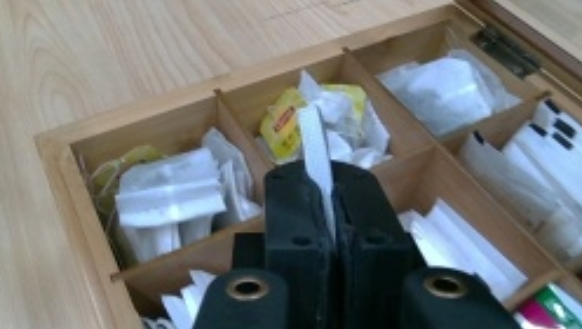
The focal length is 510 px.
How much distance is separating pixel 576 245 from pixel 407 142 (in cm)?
7.9

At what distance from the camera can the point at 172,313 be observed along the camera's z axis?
174 millimetres

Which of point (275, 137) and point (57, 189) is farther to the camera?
point (275, 137)

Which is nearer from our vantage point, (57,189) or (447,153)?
(57,189)

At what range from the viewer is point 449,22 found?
28.1 centimetres

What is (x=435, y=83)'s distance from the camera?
0.259 m

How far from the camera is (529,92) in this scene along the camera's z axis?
0.816ft

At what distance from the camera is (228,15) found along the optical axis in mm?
395

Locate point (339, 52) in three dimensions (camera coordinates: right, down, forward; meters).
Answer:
(0.024, -0.055, 0.253)

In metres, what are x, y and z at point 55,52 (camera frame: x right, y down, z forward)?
(-0.167, -0.079, 0.355)

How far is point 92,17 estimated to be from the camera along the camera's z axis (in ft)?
1.262

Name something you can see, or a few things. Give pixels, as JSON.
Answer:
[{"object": "thin white tea bag", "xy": [317, 153]}]

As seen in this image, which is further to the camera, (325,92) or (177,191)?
(325,92)

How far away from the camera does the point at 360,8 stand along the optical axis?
410 millimetres

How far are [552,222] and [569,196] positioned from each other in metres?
0.014

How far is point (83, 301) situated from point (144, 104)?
99mm

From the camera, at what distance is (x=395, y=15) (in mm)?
407

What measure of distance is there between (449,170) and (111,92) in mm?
224
